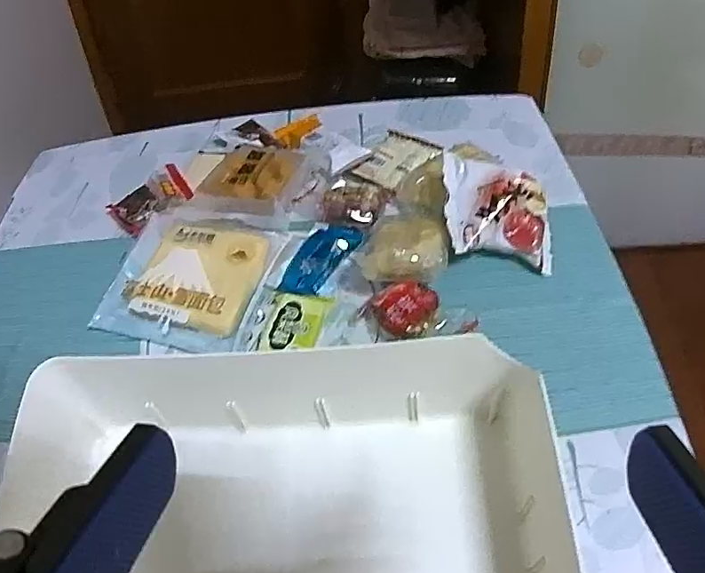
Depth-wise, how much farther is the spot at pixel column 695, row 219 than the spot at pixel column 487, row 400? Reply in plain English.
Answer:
The spot at pixel column 695, row 219 sits deeper in the scene than the spot at pixel column 487, row 400, by 0.876 m.
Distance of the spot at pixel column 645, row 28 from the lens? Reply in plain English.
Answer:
The camera sees the spot at pixel column 645, row 28 at a depth of 0.841 m.
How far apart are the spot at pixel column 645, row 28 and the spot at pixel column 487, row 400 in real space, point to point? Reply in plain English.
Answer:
As the crow flies, the spot at pixel column 645, row 28 to the spot at pixel column 487, row 400 is 0.887 m.
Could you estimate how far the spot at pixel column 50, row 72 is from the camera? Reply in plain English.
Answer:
The z-distance from the camera to the spot at pixel column 50, row 72 is 1.335 m.
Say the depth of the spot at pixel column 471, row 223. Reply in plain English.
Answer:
Relative to the camera, the spot at pixel column 471, row 223 sits at a depth of 0.418 m.
